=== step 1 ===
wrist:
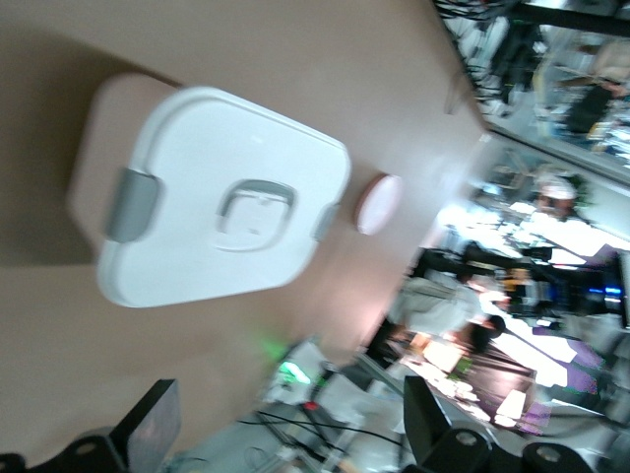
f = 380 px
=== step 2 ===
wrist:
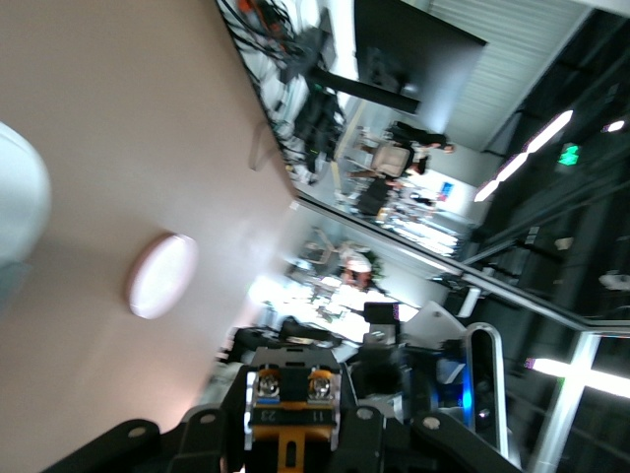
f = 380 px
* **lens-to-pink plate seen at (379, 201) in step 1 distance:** 1052 millimetres
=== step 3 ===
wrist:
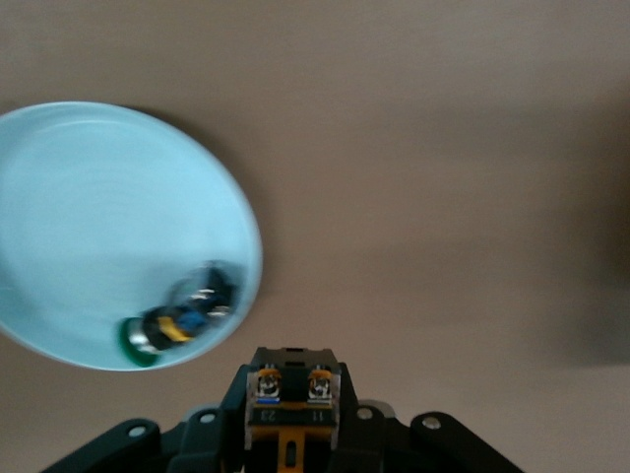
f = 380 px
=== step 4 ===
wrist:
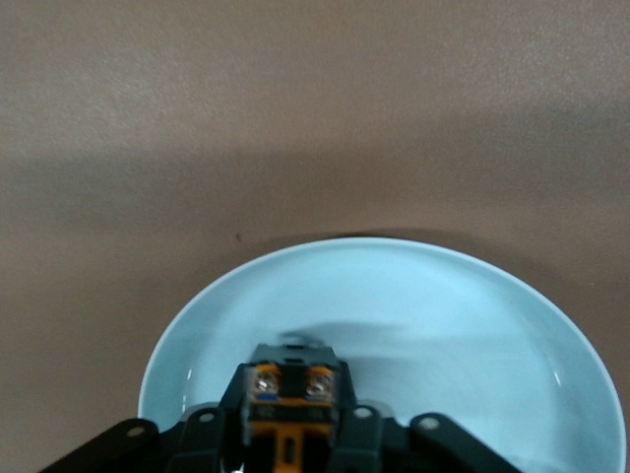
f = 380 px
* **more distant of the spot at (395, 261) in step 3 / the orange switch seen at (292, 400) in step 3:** the spot at (395, 261) in step 3
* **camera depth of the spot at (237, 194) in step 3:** 238 millimetres
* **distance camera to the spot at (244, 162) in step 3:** 246 millimetres
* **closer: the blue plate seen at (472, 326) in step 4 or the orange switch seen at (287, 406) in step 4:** the orange switch
